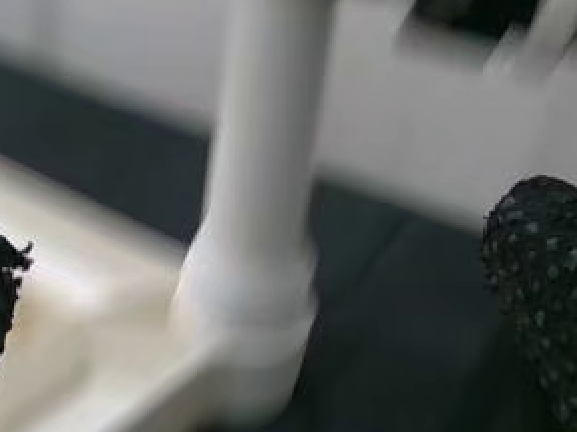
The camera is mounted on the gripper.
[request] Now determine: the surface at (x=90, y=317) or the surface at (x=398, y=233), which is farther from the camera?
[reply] That's the surface at (x=398, y=233).
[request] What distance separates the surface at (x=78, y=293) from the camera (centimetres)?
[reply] Roughly 35.5 cm.
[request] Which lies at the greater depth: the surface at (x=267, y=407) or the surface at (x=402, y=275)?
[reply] My answer is the surface at (x=402, y=275).
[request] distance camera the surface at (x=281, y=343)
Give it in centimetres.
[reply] Around 34.7 cm.
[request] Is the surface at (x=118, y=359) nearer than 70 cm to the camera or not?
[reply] Yep
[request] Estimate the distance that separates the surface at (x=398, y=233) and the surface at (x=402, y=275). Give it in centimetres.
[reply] 5.4 cm or so.
